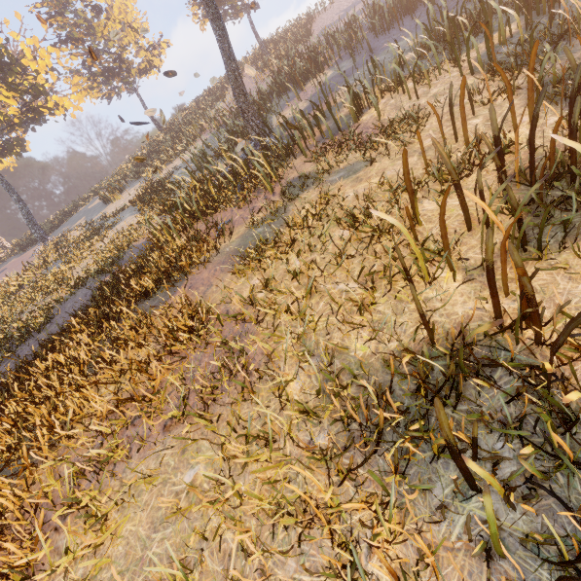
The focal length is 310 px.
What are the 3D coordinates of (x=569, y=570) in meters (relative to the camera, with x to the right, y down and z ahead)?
(1.49, 1.49, 1.67)

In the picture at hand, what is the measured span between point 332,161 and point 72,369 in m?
7.22

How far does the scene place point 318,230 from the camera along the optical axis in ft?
18.6

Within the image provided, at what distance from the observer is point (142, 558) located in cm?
300

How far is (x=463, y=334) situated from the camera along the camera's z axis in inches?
104

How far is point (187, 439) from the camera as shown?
3.51 m

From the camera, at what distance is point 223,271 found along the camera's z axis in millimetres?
6346

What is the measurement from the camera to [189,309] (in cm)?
517

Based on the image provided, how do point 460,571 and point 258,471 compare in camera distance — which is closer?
point 460,571

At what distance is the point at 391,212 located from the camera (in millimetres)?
4889

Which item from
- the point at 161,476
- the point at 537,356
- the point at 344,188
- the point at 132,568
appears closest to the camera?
the point at 537,356

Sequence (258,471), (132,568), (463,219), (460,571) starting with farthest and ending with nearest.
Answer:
(463,219)
(132,568)
(258,471)
(460,571)

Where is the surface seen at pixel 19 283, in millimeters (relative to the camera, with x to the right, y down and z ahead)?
(-15132, -396, 17661)

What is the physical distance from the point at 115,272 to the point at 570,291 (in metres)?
10.5

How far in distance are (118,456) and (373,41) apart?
1863cm

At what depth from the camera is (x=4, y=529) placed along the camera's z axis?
157 inches

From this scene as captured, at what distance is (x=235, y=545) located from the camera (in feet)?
8.73

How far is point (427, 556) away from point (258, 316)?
3.17 m

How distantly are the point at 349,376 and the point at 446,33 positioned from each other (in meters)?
10.2

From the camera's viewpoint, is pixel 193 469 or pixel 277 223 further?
pixel 277 223

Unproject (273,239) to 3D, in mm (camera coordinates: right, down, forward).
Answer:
(-319, -995, 6084)

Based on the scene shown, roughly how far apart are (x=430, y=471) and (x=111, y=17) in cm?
4035

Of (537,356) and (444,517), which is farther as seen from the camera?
(537,356)
